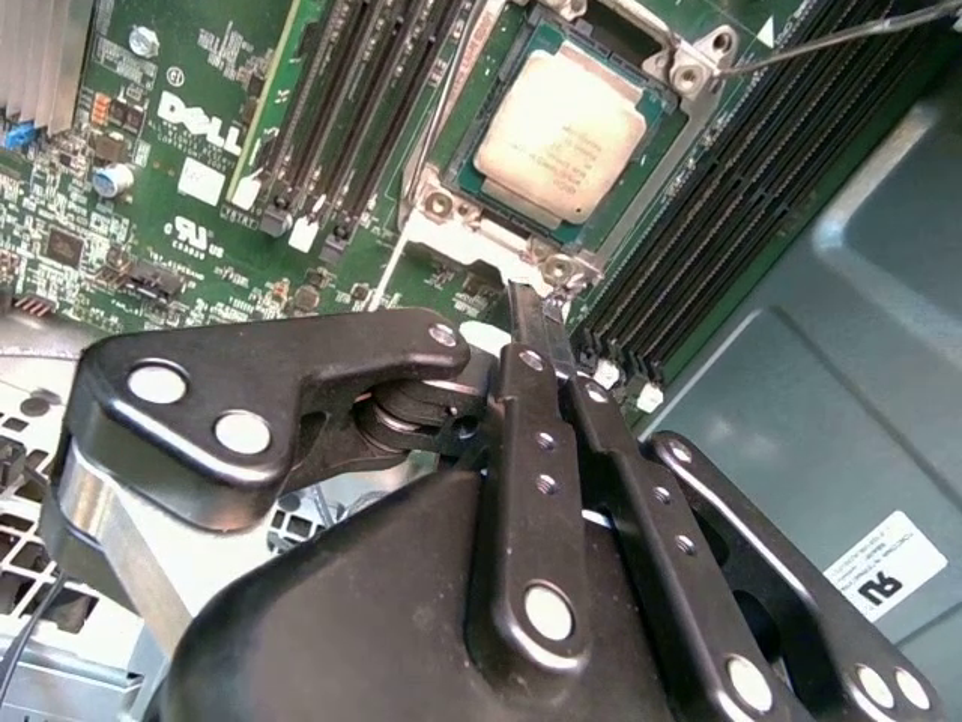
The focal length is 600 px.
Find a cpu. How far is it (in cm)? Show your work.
Location: (561, 134)
Endpoints: (524, 198), (605, 66)
Size in the image = sqrt((605 - 524)^2 + (198 - 66)^2) = 155 px
Physical size: about 4.4 cm
Distance = focal length * physical size / size in the image = 600 * 4.4 / 155 = 17.0 cm
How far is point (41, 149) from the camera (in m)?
0.189
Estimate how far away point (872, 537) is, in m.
0.140
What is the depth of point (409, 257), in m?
0.209
